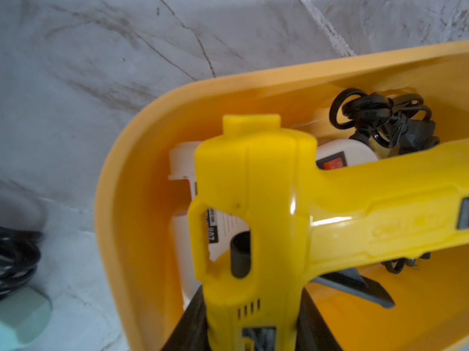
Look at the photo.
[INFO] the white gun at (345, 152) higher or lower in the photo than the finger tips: higher
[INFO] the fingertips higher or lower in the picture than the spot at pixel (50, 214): lower
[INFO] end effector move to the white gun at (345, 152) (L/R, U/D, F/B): right by 5 centimeters, up by 5 centimeters, forward by 4 centimeters
